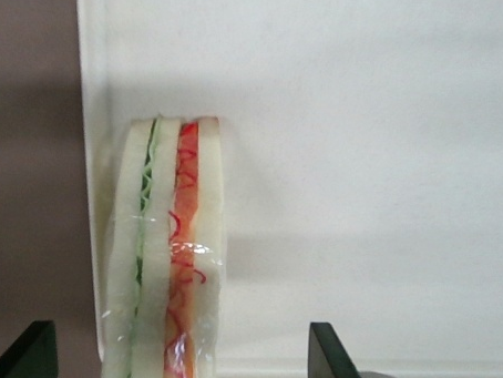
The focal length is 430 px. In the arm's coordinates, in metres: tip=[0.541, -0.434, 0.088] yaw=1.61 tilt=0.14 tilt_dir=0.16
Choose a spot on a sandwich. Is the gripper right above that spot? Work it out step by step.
Sandwich: pixel (165, 286)
Spot straight below the gripper: (187, 311)
Gap right in the picture ≈ -0.010 m
Gap up in the picture ≈ 0.007 m
Picture right, in the arm's axes = (cos(yaw), sin(yaw)) = (cos(1.61), sin(1.61)) = (-0.039, 0.999)
Picture up, in the arm's axes = (-sin(yaw), cos(yaw)) = (-0.999, -0.039)
Move = gap right × picture right + gap up × picture up = -0.010 × (-0.039, 0.999) + 0.007 × (-0.999, -0.039) = (-0.007, -0.010) m
Goal = tip + move = (0.541, -0.434) + (-0.007, -0.010) = (0.534, -0.444) m
Length of the move = √((-0.007)² + (-0.010)²) = 0.012 m
Lined up (within 0.02 m)? 0.012 < 0.02, so yes
